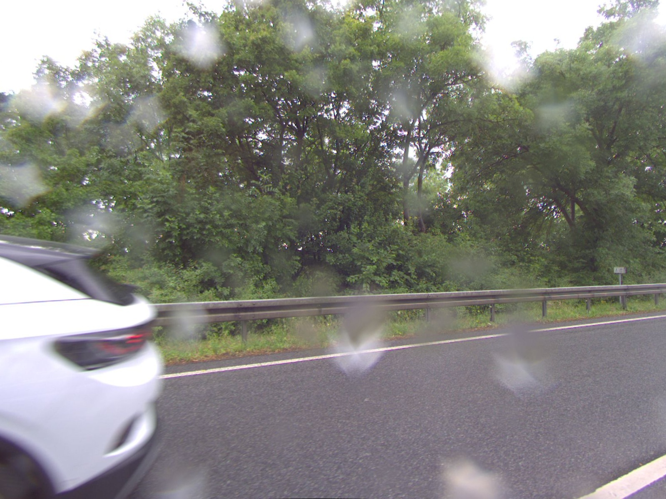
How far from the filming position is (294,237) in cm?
1014

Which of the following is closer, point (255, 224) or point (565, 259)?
point (255, 224)

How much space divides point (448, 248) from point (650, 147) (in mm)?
14318

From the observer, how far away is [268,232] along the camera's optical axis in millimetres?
9665

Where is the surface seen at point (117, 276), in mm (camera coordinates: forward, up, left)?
(2588, -168, 1385)

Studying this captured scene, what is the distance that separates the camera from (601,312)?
36.0 ft

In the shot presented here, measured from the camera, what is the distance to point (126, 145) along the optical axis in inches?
494

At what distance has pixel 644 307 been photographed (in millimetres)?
12136

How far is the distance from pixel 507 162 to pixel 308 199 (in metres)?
9.19

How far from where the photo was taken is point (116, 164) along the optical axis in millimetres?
10279

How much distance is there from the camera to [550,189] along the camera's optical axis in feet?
61.8

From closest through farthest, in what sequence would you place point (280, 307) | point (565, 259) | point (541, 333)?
point (280, 307) → point (541, 333) → point (565, 259)

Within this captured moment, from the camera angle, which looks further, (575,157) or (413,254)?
(575,157)

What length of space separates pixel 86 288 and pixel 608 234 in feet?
68.7

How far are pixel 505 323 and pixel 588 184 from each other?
10029 mm

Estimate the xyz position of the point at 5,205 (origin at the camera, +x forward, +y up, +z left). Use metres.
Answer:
(8.53, 0.91, 6.97)

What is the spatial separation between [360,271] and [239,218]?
3.35m

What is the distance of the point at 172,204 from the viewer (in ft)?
28.3

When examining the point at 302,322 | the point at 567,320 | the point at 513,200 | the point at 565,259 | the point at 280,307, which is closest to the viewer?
the point at 280,307

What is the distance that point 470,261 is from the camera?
12218 mm

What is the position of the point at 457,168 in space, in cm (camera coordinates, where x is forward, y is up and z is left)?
(2006, 378, -601)

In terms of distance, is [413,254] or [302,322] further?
[413,254]

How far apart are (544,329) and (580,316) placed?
274 centimetres
